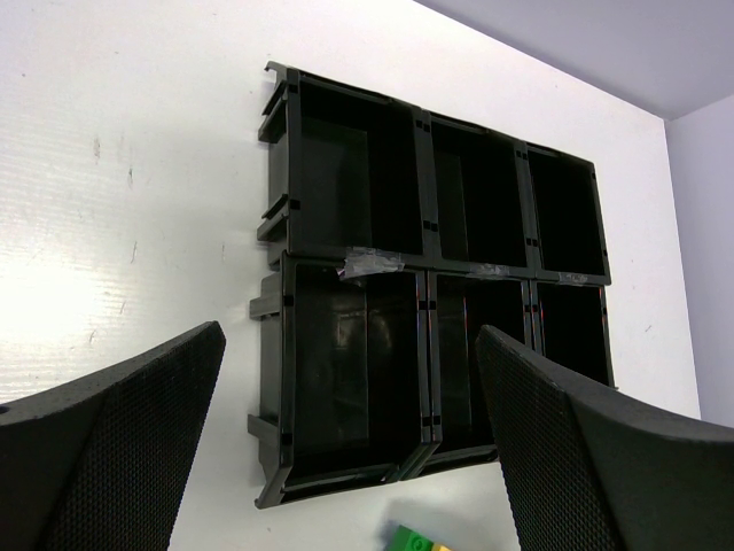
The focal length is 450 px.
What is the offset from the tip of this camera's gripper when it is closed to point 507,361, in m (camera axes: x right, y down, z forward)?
(0.044, 0.005, -0.028)

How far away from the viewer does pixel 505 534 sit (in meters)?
0.458

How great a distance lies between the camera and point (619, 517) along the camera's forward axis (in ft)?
0.226

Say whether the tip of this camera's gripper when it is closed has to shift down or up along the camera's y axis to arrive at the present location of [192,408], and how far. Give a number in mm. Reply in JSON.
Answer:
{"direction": "down", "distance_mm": 19}

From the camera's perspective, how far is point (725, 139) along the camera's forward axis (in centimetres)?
69.7

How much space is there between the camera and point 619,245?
637 mm

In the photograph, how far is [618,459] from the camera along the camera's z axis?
0.068 m

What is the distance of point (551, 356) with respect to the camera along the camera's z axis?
0.518 metres

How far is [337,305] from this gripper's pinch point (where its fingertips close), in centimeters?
25.1

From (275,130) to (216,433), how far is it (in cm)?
24.2

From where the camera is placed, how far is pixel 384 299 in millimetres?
396

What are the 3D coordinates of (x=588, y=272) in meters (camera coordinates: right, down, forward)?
(0.241, -0.006, 0.481)

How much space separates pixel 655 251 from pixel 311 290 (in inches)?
22.61

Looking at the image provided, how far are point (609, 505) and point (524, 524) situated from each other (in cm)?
4.3

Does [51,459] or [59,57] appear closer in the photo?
[51,459]

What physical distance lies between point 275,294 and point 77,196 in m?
0.158

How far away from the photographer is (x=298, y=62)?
1.380 feet

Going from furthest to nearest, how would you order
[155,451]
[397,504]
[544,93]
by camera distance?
[544,93], [397,504], [155,451]

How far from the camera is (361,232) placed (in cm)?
42.4

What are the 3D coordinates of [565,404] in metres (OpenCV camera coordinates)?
(0.039, 0.025, 0.087)

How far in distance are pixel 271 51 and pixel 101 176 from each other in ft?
0.623

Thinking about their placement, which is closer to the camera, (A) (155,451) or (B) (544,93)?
(A) (155,451)

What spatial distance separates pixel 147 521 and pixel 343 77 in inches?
16.83

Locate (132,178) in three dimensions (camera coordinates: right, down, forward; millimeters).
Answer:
(-175, -75, 335)

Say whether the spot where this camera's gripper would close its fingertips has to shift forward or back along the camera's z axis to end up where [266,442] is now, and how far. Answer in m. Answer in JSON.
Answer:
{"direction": "forward", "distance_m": 0.159}

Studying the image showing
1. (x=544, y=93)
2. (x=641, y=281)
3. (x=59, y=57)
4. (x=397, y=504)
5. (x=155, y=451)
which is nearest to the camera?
(x=155, y=451)

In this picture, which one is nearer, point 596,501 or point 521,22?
point 596,501
